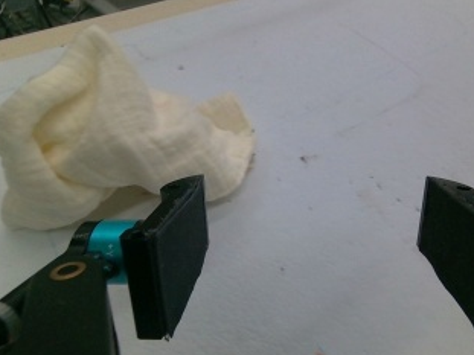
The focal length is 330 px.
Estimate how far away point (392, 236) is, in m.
0.22
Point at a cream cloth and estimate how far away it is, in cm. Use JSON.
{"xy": [96, 134], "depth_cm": 15.9}
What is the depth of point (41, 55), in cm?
31.4
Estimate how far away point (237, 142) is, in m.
0.24
